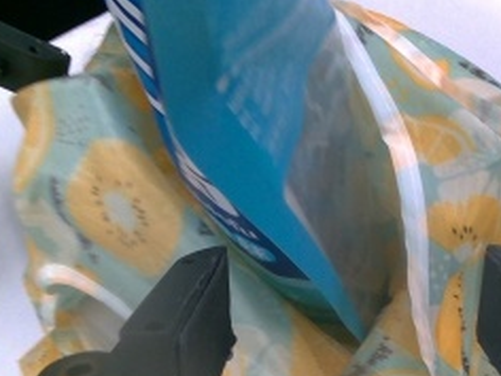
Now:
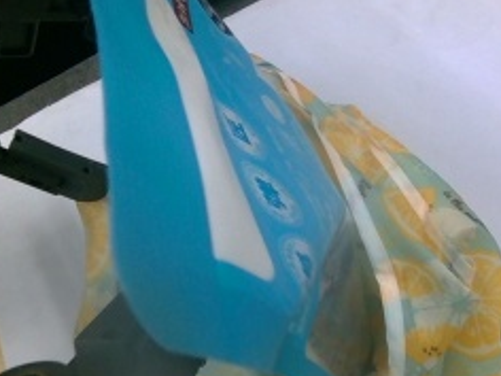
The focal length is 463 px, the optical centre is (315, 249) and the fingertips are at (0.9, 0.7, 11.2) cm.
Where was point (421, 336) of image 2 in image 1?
[448, 212]
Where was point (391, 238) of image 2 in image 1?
[401, 91]
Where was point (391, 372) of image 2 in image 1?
[411, 262]
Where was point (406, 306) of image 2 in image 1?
[426, 174]
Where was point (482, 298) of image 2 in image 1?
out of view
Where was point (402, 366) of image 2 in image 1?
[424, 253]
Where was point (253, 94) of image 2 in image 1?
out of view
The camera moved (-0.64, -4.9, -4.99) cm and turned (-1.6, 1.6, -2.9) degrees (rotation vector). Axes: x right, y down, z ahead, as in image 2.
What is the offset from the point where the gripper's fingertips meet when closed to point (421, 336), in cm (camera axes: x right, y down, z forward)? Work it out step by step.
In image 1: (448, 212)
Lens distortion: small
Corrected for the turn = (448, 212) rotated by (1.6, -1.6, 2.9) degrees = (436, 206)
Disparity in y = 206 - 336 = -130 px
Pixels from centre = 206 - 249 = -43 px
Depth = (focal length × move down - pixels from centre × move ahead) / disparity = (463 × (-4.9) - (-43) × (-4.99)) / (-130) = (-2268.7 - 214.57) / (-130) = -2483.27 / (-130) = 19.1 cm
Right of the camera = (x - centre x) × depth / focal length = (421 - 315) × 19.1 / 463 = 4.4 cm
Down from the camera = (y - centre y) × depth / focal length = (336 - 249) × 19.1 / 463 = 3.6 cm
From the fingertips = (right, down, depth) - fingertips = (4.4, 3.6, 19.1) - (0.9, 0.7, 11.2) = (3.5, 2.9, 7.9) cm
Would the fingertips close on that exact spot? no
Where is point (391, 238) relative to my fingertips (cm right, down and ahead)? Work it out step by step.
In image 1: (401, 91)
Lens distortion: small
Corrected for the turn = (401, 91) rotated by (1.6, -1.6, 2.9) degrees = (397, 82)
Disparity in y = 82 - 238 = -156 px
Pixels from centre = 82 - 249 = -167 px
Depth = (focal length × move down - pixels from centre × move ahead) / disparity = (463 × (-4.9) - (-167) × (-4.99)) / (-156) = (-2268.7 - 833.33) / (-156) = -3102.03 / (-156) = 19.9 cm
Right of the camera = (x - centre x) × depth / focal length = (391 - 315) × 19.9 / 463 = 3.3 cm
Down from the camera = (y - centre y) × depth / focal length = (238 - 249) × 19.9 / 463 = -0.5 cm
From the fingertips = (right, down, depth) - fingertips = (3.3, -0.5, 19.9) - (0.9, 0.7, 11.2) = (2.4, -1.2, 8.7) cm
Would the fingertips close on that exact spot? no
